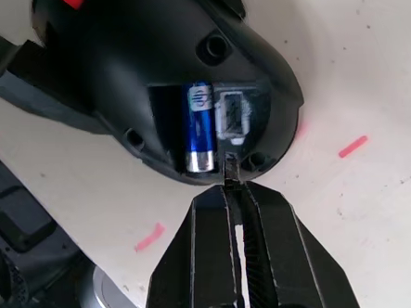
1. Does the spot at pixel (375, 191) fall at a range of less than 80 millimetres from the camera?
No.
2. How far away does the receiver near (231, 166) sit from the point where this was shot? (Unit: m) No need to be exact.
0.13
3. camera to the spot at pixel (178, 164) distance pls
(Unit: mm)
137
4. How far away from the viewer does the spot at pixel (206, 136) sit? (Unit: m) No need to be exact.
0.13
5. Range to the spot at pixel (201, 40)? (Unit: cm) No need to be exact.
12
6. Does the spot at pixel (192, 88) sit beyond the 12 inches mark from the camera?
No.
